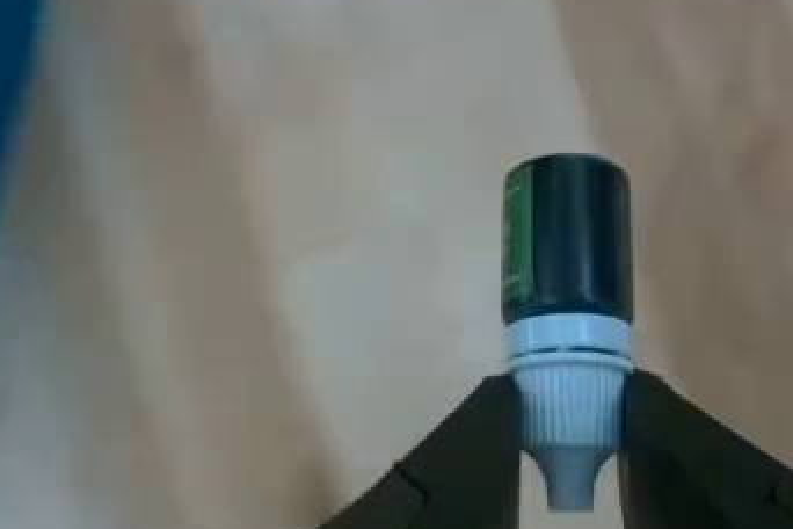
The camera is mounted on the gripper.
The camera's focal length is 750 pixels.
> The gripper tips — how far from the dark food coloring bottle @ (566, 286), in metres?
Roughly 0.020 m.
